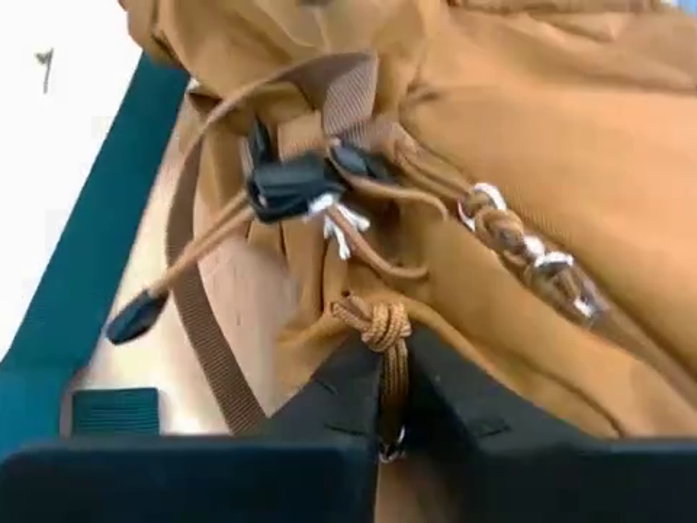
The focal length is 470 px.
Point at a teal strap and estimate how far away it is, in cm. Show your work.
Position in the image: (54, 342)
Edge pixels: (40, 282), (107, 310)
Apparent size = sqrt((107 - 40)^2 + (310 - 282)^2) = 73 px
True size ≈ 2.6 cm
Depth = focal length * true size / apparent size = 470 * 2.6 / 73 = 16.7 cm
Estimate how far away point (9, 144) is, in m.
0.20
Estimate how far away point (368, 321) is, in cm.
9.0
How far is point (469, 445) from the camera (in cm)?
6.0
